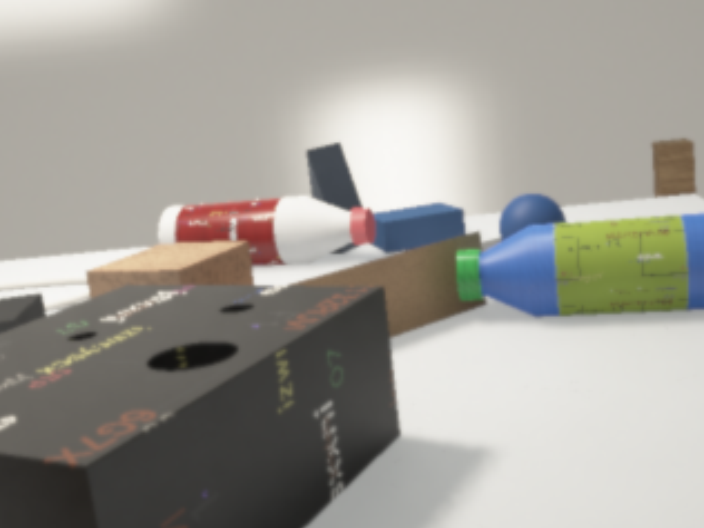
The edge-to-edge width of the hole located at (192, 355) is 3.2 centimeters.
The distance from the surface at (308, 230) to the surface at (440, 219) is 11.7 centimeters.
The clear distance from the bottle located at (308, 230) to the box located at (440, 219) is 0.8 centimeters.
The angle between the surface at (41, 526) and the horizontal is 90 deg.
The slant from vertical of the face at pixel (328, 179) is 14 deg.
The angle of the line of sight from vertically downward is 78 deg.
